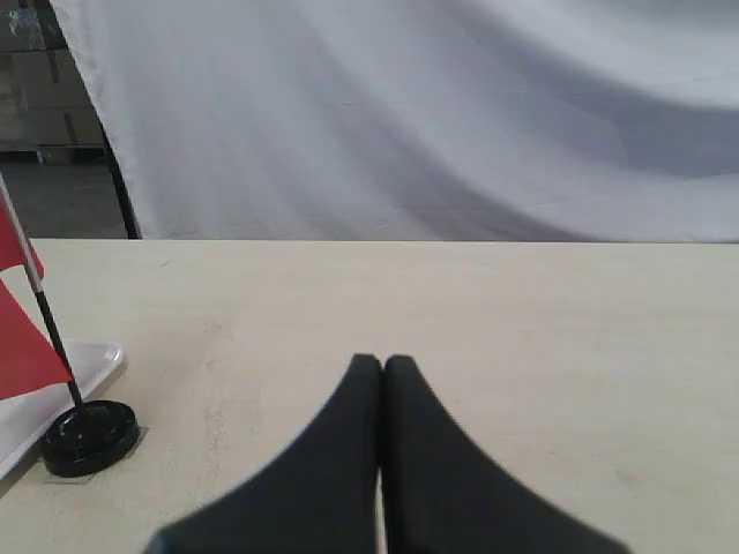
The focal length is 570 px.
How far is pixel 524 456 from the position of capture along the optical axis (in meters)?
0.382

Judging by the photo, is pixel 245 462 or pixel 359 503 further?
pixel 245 462

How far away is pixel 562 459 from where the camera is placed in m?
0.378

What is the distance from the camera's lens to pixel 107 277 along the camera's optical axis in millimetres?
670

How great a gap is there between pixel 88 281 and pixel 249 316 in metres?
0.229

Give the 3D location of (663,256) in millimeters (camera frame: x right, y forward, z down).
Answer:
(323, 629, 2)

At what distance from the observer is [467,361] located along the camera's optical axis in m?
0.481

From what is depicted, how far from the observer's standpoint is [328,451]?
78mm

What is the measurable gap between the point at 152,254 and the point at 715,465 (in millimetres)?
624

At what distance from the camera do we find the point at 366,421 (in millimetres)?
88

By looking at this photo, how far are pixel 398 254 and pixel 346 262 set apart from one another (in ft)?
0.209

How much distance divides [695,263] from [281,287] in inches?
17.47

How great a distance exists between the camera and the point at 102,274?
2.232 feet

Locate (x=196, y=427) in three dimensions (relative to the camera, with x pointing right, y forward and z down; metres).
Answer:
(-0.128, 0.427, 0.129)

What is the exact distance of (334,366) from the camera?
0.485 m

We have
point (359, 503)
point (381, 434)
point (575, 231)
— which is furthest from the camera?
point (575, 231)

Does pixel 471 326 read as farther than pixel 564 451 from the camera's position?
Yes

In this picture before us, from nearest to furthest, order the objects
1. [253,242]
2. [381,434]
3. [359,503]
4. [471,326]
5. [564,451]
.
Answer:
[359,503] < [381,434] < [564,451] < [471,326] < [253,242]

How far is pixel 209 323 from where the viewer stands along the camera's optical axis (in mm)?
561

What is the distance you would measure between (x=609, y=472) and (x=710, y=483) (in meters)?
0.059

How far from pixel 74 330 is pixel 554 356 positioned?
455 mm

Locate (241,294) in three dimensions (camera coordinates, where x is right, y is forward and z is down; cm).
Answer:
(-13.5, 61.1, 4.3)
